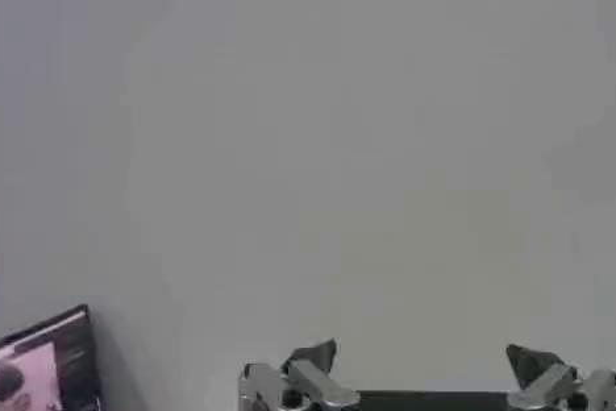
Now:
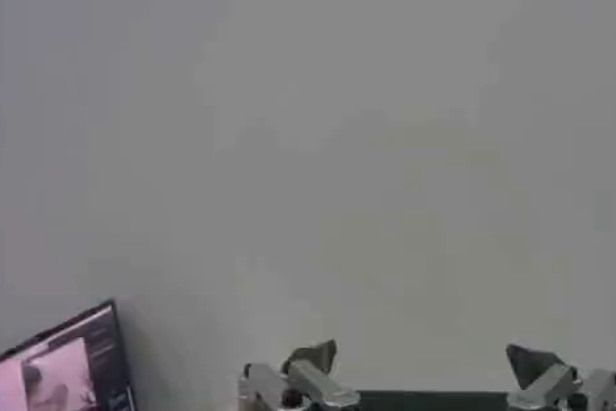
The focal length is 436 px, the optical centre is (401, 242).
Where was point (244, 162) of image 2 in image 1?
[231, 170]
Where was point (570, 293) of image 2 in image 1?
[554, 316]
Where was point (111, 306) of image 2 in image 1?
[84, 311]
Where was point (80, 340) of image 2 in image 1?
[50, 345]
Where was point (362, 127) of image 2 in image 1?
[353, 141]
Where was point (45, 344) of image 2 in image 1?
[11, 348]
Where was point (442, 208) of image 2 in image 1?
[430, 226]
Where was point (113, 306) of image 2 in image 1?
[87, 311]
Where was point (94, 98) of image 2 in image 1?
[79, 97]
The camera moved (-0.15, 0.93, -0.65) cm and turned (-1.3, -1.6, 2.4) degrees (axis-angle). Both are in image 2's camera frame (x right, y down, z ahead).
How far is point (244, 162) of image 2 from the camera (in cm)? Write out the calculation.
Same point in image 1: (231, 170)
Lens distortion: small
Without the rotation = (231, 170) rotated by (1.3, 1.6, -2.4) degrees = (241, 168)
Disparity in y = 168 - 162 = 6 px, too small to triangulate
Depth ≈ 63.7 cm
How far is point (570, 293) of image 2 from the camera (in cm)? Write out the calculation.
Same point in image 1: (554, 316)
Lens distortion: small
Without the rotation = (554, 316) rotated by (1.3, 1.6, -2.4) degrees = (570, 300)
Disparity in y = 300 - 293 = 7 px, too small to triangulate
Depth ≈ 62.4 cm
